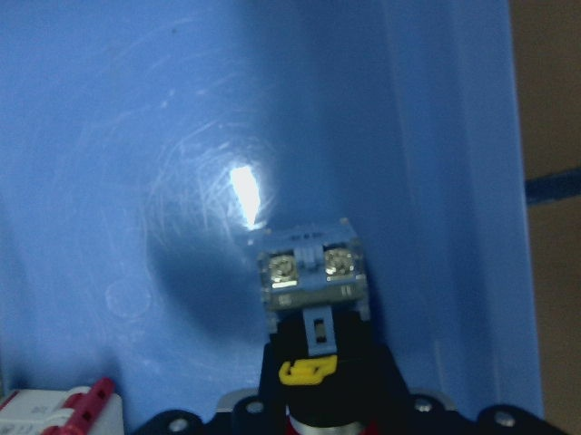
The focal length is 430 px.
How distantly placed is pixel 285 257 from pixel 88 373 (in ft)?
0.353

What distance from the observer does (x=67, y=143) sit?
0.145 metres

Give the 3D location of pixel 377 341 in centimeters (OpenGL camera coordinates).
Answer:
(3.2, -5.0, -17.1)

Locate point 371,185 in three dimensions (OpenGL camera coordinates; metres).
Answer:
(0.027, 0.012, -0.152)

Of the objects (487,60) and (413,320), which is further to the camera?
(413,320)

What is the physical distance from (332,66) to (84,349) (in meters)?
0.146

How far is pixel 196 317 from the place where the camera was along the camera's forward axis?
0.553ft

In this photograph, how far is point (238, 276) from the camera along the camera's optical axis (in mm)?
163

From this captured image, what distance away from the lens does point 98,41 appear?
135mm

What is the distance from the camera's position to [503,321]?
0.552 feet

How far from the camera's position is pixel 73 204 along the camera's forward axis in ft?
0.501

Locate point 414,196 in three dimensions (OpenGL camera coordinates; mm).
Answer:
(42, 8, -154)

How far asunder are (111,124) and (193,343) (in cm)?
8.9

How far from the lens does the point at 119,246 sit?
6.23 inches

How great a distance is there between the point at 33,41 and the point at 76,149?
0.118ft

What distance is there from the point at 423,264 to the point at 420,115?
5.6cm

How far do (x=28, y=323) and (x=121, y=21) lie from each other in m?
0.121

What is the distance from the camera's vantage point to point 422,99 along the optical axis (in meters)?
0.143

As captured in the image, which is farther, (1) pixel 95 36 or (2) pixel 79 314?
(2) pixel 79 314

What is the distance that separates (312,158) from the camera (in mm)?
149
